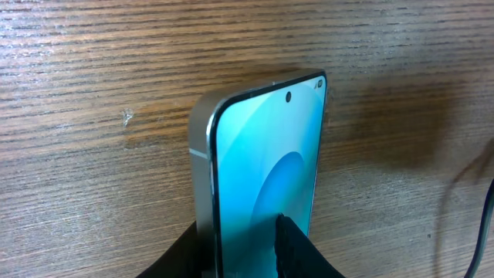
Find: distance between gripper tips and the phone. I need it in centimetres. approximately 5 cm
